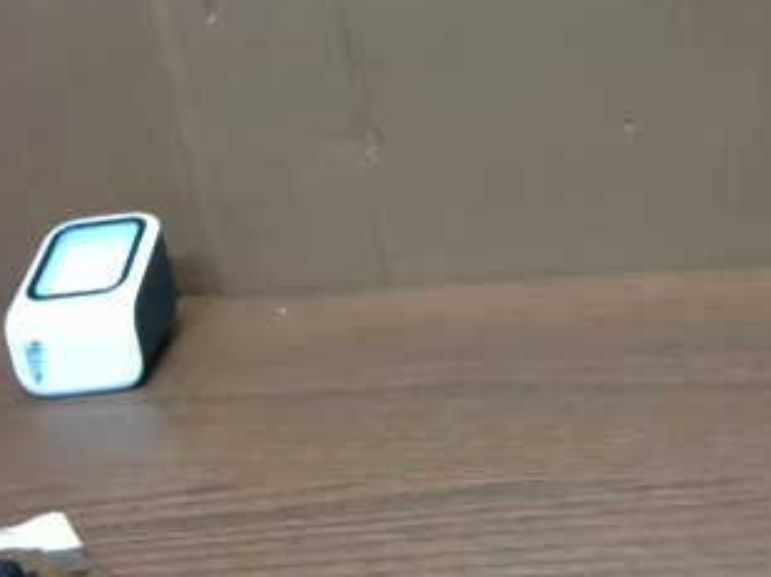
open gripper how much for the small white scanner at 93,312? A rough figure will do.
12 centimeters.

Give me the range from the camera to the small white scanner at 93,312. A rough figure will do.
53 centimeters.

